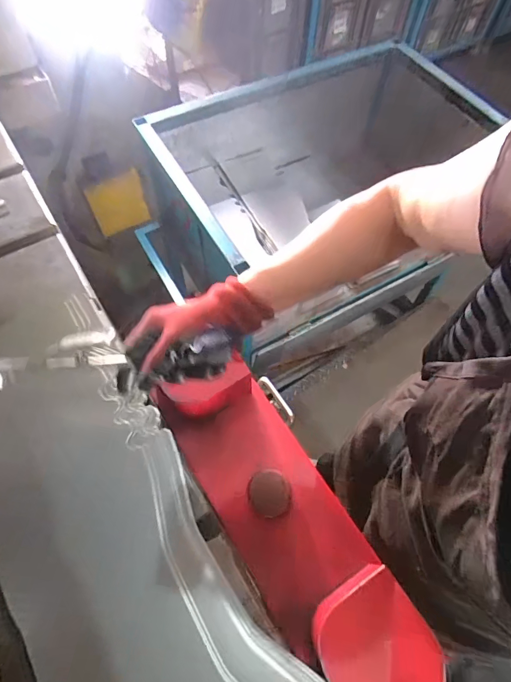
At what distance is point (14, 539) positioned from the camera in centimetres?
45.7

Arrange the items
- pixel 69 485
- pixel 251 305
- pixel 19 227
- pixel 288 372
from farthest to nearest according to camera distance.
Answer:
pixel 288 372 > pixel 19 227 > pixel 69 485 > pixel 251 305

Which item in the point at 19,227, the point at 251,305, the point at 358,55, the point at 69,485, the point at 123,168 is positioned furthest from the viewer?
the point at 123,168

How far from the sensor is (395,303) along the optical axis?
1.997m

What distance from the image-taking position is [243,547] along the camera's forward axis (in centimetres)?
51.4

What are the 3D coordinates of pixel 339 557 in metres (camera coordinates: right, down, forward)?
(0.112, 0.288, 0.531)

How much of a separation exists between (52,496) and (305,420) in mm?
970

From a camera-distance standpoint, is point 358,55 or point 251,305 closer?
point 251,305

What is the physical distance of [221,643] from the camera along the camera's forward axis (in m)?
0.402

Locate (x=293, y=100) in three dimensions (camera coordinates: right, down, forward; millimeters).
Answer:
(130, -830, 1377)

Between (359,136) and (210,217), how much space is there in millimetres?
877

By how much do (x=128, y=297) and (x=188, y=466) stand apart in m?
1.382

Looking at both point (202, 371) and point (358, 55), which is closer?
point (202, 371)

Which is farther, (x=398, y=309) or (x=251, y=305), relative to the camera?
(x=398, y=309)

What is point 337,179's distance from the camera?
1641mm

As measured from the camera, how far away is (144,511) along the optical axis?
21.12 inches

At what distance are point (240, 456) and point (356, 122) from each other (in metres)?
1.408

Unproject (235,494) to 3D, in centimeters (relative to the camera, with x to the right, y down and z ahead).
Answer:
(-2.8, 21.0, 54.5)

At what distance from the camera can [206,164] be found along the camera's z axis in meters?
1.478

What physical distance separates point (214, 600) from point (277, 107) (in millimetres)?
1452

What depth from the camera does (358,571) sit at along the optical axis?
0.524 meters

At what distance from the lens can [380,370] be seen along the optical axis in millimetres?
1434

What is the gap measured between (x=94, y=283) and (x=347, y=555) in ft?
4.980
